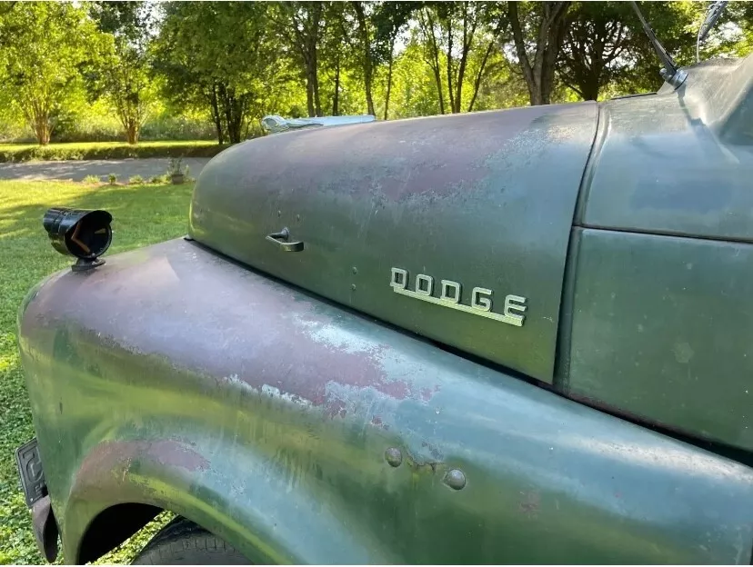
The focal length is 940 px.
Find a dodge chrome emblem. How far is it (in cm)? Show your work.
Location: (453, 297)
Edge pixels: (389, 279), (524, 315)
Apparent size = √((524 - 389)² + (315 - 279)²) = 140 px
True size ≈ 24.0 cm
Depth = focal length × true size / apparent size = 940 × 24.0 / 140 = 161.1 cm
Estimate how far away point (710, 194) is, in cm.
141.0
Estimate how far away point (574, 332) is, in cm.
148.9
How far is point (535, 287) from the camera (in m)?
1.516
